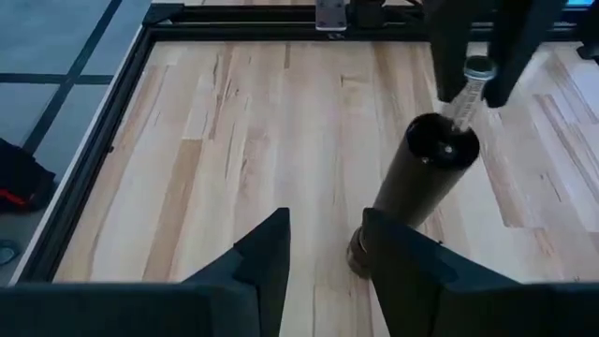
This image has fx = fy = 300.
Vertical direction in the photo, the silver battery seen at [465, 92] to the black flashlight tube seen at [423, 178]: down.
Best lateral move for the gripper to clear the black flashlight tube seen at [423, 178]: left.
Direction to move the gripper sideways, toward the silver battery seen at [465, 92]: right.
